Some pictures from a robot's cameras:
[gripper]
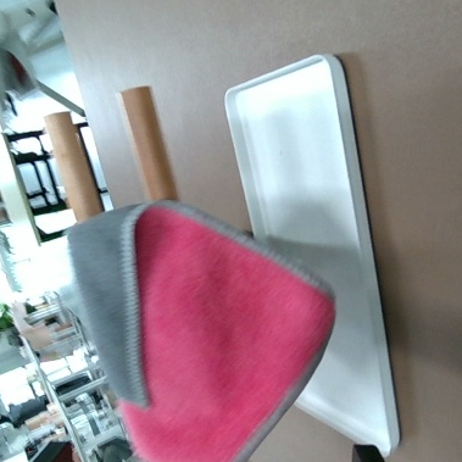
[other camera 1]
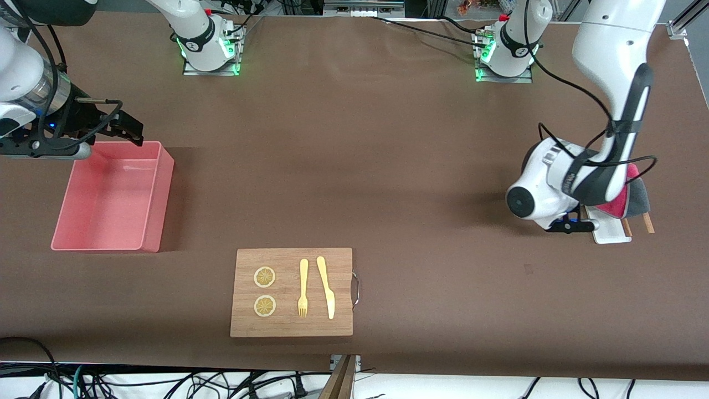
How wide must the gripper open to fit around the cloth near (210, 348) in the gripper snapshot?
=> 12.5 cm
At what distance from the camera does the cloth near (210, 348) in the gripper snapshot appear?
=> 23.5 cm
